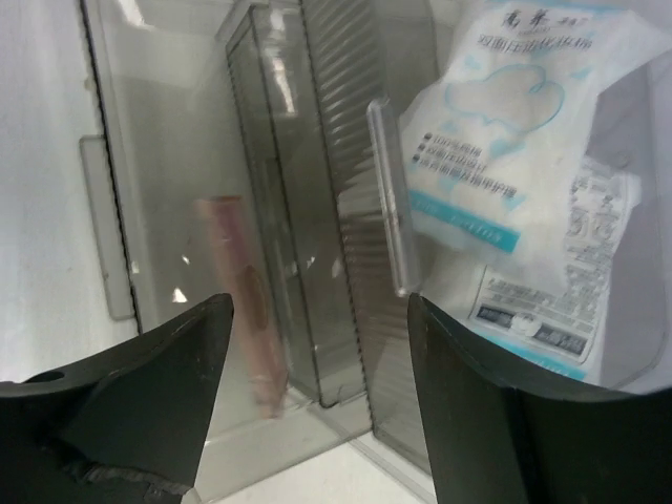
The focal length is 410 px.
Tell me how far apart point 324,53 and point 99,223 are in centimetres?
16.0

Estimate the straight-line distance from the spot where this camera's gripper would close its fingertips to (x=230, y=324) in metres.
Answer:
0.03

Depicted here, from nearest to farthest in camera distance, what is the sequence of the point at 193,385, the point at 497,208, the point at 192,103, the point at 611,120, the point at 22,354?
the point at 193,385, the point at 497,208, the point at 611,120, the point at 22,354, the point at 192,103

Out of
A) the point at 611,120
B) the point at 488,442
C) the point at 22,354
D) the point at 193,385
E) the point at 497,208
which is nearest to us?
the point at 488,442

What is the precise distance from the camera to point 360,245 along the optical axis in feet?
0.62

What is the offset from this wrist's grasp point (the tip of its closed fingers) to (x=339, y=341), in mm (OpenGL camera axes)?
(8, -29, -75)

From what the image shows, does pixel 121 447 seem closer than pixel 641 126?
Yes

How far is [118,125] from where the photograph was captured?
24.2 cm

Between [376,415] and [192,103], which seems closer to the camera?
[376,415]

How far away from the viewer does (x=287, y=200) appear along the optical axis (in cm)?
24.0

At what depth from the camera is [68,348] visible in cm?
23.1

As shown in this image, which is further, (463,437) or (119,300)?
(119,300)

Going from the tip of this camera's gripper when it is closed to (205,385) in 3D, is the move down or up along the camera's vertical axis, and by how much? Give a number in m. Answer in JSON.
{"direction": "down", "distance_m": 0.020}

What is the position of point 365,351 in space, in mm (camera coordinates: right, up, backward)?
(15, -46, -202)

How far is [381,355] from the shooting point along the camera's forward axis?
0.629ft

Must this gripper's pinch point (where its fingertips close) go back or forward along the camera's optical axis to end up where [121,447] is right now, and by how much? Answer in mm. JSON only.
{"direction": "back", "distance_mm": 77}

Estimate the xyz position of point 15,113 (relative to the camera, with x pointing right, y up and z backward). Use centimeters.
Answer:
(-17.1, 7.7, -21.7)

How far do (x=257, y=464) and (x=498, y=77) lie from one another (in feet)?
0.92

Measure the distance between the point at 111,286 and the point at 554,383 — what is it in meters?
0.24

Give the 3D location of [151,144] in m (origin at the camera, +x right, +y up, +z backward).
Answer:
(-0.113, 0.070, -0.251)

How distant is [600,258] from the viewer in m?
0.19

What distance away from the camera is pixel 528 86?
17.3 centimetres

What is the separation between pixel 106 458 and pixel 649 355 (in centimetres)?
26.6

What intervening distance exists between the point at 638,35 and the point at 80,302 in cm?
30.9

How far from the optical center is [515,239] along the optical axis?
0.17 metres

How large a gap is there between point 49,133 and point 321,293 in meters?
0.17

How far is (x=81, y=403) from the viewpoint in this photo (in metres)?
0.06
